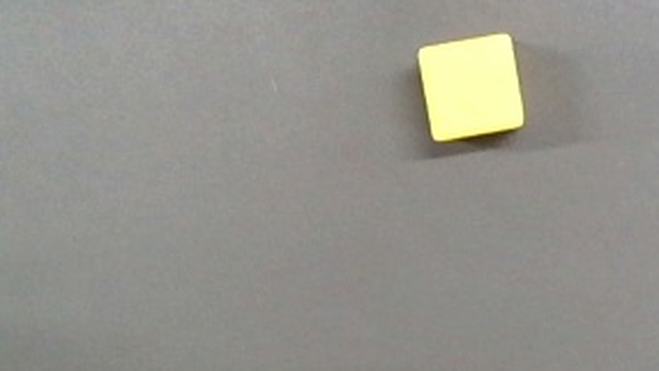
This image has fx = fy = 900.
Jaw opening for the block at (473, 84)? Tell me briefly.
roughly 0.048 metres
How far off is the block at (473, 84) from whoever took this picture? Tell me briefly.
Close to 0.467 metres.
